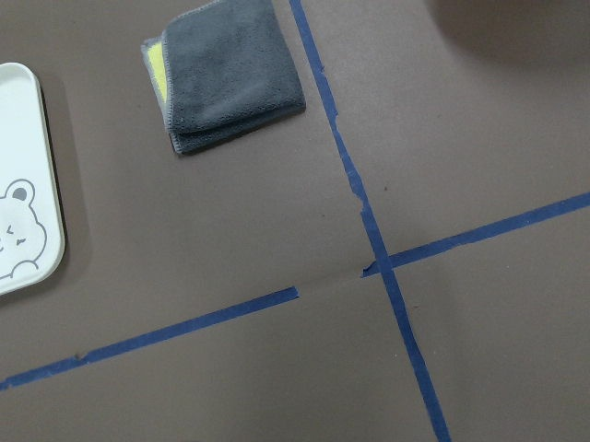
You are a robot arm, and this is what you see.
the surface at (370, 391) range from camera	317mm
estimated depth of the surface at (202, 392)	337mm
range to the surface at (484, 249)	324mm
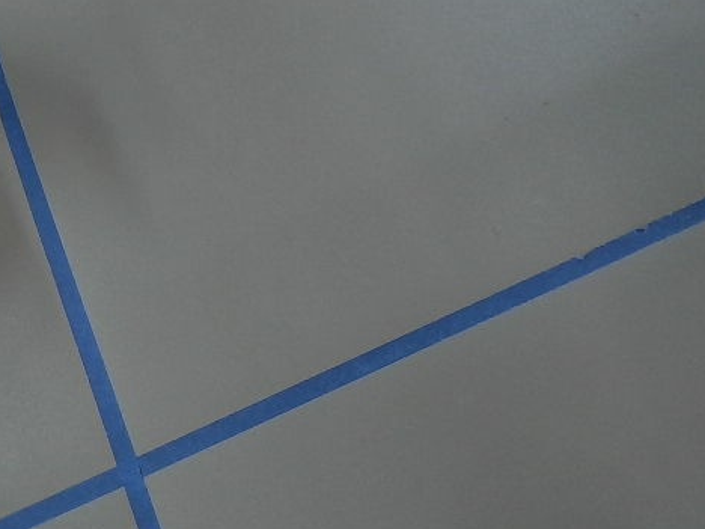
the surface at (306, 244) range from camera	347mm
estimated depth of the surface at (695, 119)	351mm
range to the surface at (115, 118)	371mm
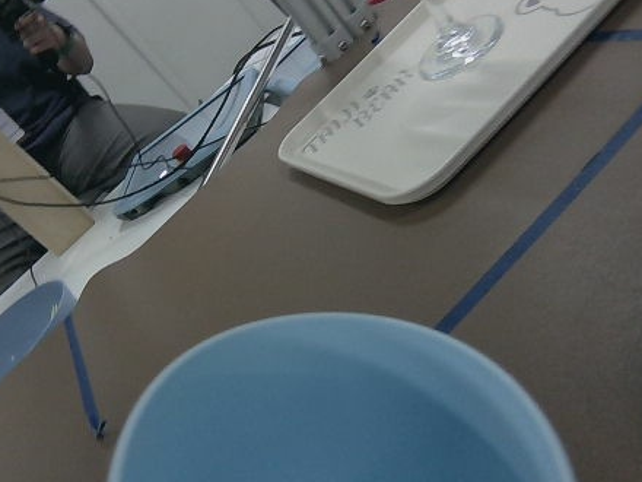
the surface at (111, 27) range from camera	2357mm
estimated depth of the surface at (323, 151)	546mm
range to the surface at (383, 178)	454mm
